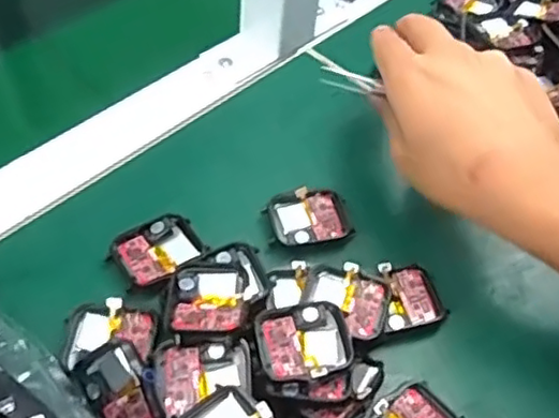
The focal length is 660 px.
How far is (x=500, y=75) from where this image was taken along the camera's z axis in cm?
33.5

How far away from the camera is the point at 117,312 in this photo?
1.058 feet

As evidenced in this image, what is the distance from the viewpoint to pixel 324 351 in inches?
11.96

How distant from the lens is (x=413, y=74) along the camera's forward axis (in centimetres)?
33.6

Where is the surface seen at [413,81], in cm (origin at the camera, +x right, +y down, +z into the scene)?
(6.8, -6.5, 33.5)

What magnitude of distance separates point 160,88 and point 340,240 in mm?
167

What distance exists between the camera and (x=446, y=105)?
0.323 m

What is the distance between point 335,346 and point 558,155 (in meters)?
0.136

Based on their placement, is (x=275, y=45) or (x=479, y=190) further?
(x=275, y=45)

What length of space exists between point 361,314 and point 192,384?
0.286ft

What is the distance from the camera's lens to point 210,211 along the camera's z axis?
385 millimetres

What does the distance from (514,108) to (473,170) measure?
0.132 feet

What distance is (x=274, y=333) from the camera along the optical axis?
309 mm

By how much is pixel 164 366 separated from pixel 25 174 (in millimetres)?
156

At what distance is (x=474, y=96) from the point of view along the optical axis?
32.3cm

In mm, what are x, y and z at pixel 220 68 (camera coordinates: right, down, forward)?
(-40, -96, 451)

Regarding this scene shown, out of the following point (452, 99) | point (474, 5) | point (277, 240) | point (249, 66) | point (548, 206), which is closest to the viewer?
point (548, 206)

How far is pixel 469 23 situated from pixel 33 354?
1.131ft

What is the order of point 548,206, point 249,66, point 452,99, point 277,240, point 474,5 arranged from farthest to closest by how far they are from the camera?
point 474,5
point 249,66
point 277,240
point 452,99
point 548,206

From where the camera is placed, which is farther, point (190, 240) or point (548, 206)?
point (190, 240)

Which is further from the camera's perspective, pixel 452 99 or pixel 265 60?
pixel 265 60

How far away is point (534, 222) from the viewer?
29.9cm

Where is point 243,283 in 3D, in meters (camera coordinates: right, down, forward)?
(-0.018, 0.036, 0.322)
